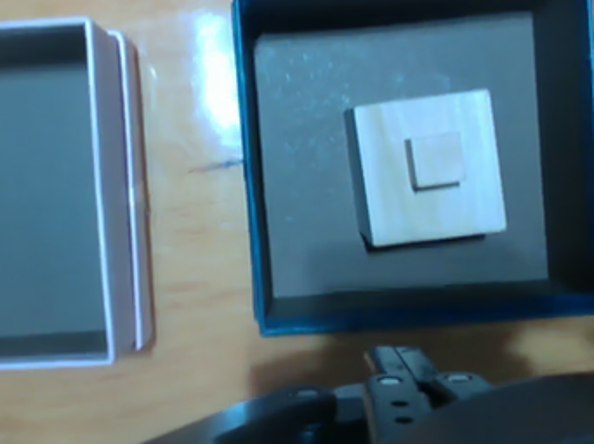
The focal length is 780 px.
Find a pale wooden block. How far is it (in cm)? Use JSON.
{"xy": [429, 195], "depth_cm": 33.5}
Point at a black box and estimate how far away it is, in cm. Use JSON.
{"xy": [348, 42], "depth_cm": 39.6}
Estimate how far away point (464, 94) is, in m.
0.33
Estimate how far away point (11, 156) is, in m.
0.40
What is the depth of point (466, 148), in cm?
33.4
